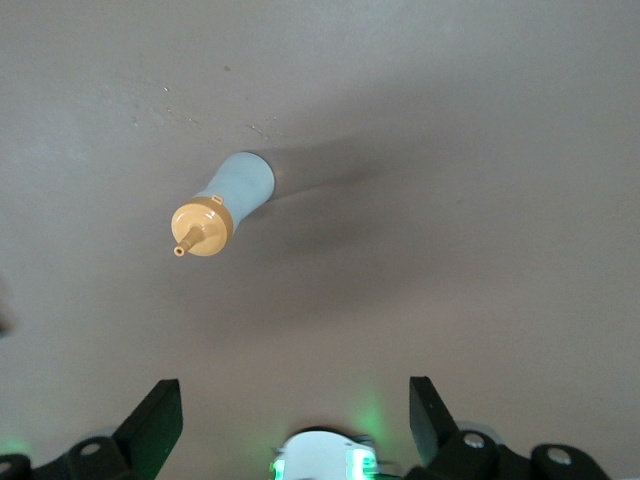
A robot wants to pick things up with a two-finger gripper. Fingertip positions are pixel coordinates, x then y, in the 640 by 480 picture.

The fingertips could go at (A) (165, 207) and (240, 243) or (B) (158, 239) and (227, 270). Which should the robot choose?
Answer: A

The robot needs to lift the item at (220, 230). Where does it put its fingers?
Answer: [[168, 205], [240, 238]]

